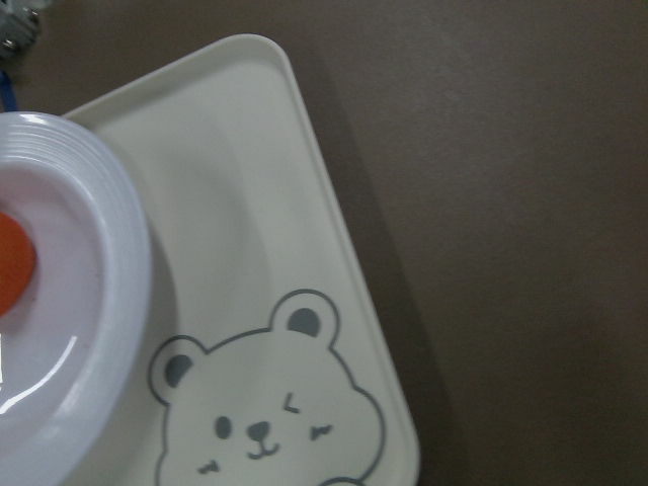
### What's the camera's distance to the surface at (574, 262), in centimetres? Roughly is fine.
The camera is 21 centimetres from the surface at (574, 262).

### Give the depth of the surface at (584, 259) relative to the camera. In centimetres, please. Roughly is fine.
Estimated at 21 centimetres.

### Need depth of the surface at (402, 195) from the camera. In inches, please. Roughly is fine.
Roughly 9 inches from the viewpoint.

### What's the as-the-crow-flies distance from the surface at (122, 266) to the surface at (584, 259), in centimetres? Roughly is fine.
Roughly 22 centimetres in a straight line.

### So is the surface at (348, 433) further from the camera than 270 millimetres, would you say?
no

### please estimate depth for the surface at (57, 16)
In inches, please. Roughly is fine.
The surface at (57, 16) sits about 13 inches away.

